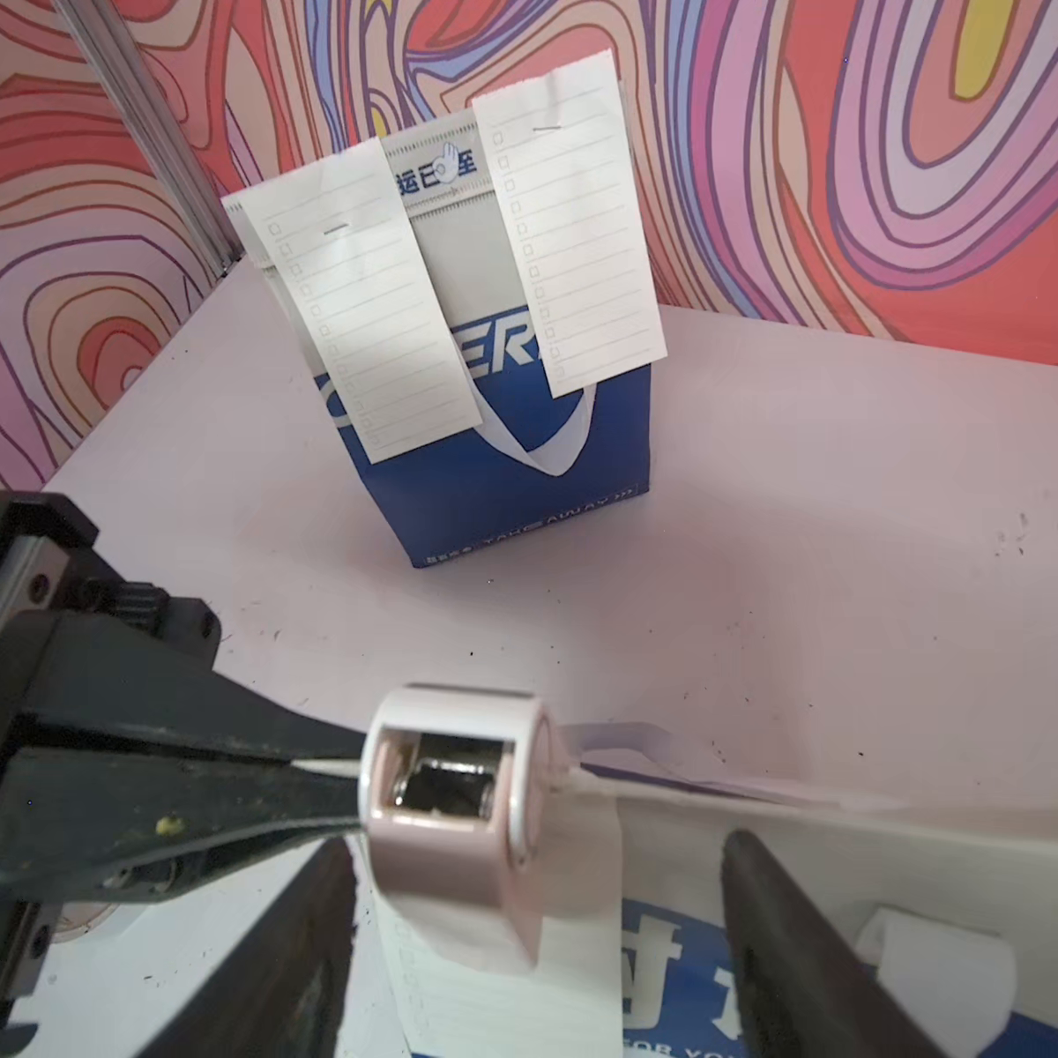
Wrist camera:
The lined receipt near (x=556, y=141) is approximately 7 cm in width.
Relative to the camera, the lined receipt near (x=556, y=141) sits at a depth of 30 cm.
